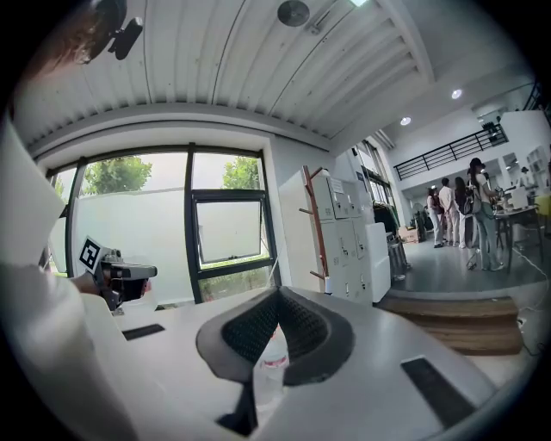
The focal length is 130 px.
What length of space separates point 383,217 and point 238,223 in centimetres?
331.6

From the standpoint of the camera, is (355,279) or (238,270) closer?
(355,279)

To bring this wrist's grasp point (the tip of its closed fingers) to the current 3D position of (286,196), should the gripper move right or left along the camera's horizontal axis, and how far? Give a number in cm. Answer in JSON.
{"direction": "right", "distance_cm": 11.4}

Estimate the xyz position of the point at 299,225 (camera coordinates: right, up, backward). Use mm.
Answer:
(211, -36, -1173)

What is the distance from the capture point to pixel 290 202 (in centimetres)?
127.9

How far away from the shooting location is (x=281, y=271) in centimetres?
157.1

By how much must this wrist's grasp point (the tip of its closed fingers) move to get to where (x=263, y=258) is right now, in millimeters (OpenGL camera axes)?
(-160, -429, -1525)

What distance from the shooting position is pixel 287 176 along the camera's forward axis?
5.280 ft

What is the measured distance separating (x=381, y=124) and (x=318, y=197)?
1.759 m

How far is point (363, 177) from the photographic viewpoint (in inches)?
111.18

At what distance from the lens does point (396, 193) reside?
4.904 meters

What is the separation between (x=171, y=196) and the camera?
1214 mm

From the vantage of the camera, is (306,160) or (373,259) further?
(306,160)

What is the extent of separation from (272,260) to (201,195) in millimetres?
1169

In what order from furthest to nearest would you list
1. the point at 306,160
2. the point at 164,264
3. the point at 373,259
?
the point at 306,160 > the point at 373,259 > the point at 164,264

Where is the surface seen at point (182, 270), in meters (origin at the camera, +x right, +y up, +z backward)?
(-0.976, -0.506, -1.137)

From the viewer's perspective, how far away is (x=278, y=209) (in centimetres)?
151.3

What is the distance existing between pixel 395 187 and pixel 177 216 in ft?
26.255

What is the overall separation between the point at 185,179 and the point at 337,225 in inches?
67.00

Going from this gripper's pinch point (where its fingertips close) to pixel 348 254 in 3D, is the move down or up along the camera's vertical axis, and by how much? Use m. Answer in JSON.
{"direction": "down", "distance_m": 0.282}

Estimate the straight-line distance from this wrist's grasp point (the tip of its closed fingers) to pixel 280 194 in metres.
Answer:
1.397

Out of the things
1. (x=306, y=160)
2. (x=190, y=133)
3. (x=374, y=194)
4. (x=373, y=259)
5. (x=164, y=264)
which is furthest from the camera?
(x=374, y=194)

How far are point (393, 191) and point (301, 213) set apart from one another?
6.935 meters

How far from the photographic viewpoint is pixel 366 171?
368.3cm

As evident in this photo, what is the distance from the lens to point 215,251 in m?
1.415

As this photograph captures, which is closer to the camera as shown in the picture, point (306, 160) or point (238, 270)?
point (238, 270)

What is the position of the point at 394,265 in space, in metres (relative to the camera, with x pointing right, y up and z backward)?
(2.117, -0.792, -1.778)
